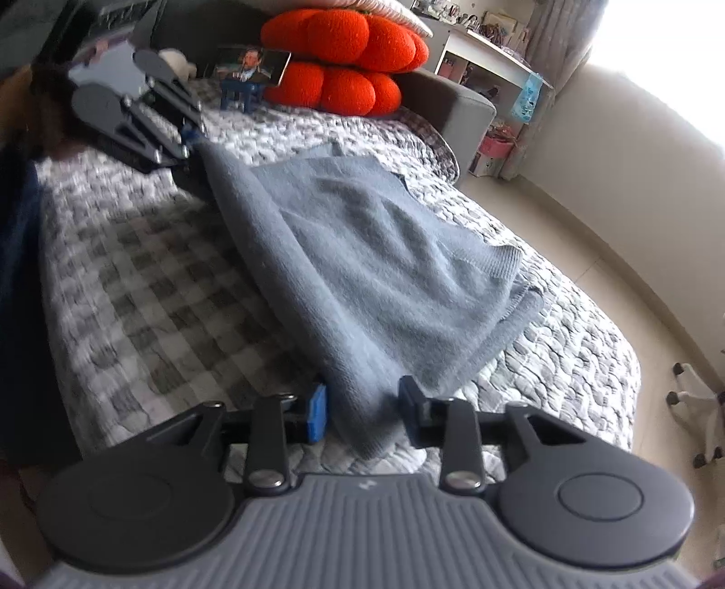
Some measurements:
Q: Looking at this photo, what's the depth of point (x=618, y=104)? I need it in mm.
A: 1271 mm
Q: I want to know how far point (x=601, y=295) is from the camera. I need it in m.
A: 1.338 m
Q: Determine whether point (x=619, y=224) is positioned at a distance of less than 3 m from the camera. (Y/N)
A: Y
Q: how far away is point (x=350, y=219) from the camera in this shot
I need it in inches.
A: 11.2 in
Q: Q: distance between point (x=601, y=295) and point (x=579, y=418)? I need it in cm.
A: 148.3 cm
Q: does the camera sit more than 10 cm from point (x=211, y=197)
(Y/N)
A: Y
